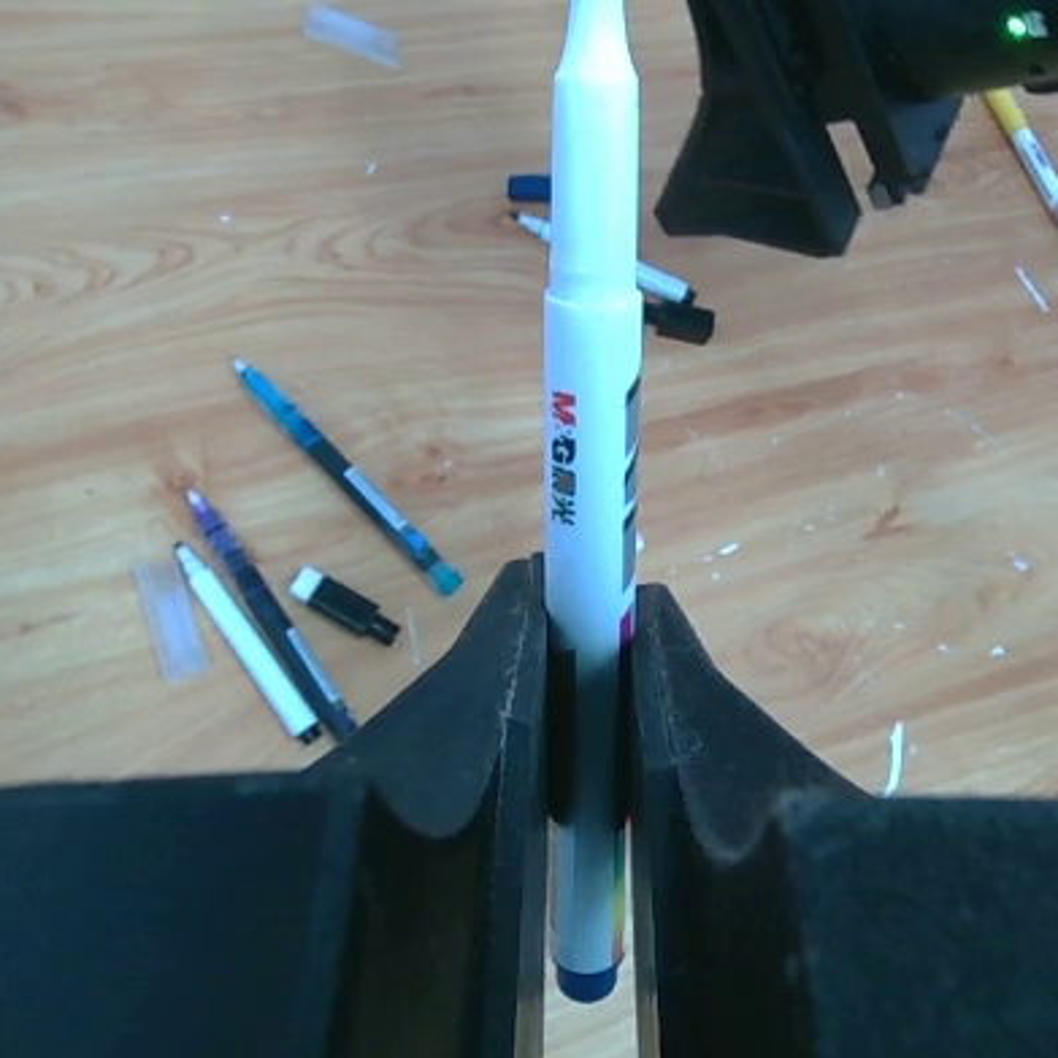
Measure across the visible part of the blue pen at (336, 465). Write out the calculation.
Physical span ≈ 12.1 cm
Edges: (235, 360), (456, 589)
Span in pixels = √((456 - 235)² + (589 - 360)²) = 318 px
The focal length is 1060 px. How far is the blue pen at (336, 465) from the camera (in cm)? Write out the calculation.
Distance = focal length × physical span / span in pixels = 1060 × 12.1 / 318 = 40.3 cm
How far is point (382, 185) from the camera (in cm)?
44.6
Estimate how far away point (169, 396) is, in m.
0.393
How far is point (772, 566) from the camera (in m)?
0.433
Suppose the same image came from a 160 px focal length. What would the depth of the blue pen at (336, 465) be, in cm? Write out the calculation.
Distance = focal length × physical span / span in pixels = 160 × 12.1 / 318 = 6.1 cm
